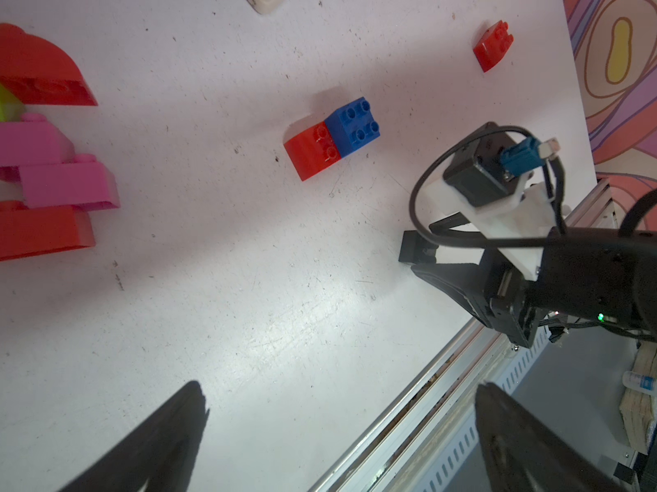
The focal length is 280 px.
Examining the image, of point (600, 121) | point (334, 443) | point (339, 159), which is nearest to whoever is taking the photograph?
point (339, 159)

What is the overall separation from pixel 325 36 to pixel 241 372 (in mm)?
272

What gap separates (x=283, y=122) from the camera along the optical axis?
0.224 m

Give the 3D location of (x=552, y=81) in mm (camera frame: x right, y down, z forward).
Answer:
(370, -255, 441)

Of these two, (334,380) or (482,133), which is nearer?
(482,133)

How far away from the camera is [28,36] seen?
133 mm

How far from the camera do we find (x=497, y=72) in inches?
14.35

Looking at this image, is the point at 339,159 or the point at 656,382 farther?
the point at 656,382

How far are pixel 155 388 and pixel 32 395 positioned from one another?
0.058 meters

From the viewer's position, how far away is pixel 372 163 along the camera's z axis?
0.266 metres

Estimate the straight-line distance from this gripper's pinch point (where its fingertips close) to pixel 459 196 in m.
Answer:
0.134

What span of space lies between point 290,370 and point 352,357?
0.060m

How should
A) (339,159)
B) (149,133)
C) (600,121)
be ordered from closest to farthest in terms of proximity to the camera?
1. (149,133)
2. (339,159)
3. (600,121)

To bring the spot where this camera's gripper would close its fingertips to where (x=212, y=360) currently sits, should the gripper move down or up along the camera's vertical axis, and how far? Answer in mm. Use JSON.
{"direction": "down", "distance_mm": 27}

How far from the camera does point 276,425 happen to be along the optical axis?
0.729 feet

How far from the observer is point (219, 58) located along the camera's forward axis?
201 millimetres

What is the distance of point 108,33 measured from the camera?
17.1 centimetres

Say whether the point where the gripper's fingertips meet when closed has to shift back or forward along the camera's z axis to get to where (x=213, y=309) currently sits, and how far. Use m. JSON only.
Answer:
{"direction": "forward", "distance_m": 0.104}

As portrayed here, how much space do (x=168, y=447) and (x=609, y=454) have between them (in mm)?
837

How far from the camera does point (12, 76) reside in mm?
132

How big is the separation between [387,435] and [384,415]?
0.020 metres

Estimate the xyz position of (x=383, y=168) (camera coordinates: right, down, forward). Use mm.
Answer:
(55, -73, 272)

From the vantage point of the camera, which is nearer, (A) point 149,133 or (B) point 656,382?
(A) point 149,133

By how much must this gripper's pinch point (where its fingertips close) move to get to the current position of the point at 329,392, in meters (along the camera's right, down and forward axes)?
(-0.001, 0.072, 0.150)

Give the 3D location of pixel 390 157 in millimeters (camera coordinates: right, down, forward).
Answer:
(63, -84, 276)

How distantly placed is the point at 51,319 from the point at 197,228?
3.53 inches

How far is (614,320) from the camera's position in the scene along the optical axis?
170mm
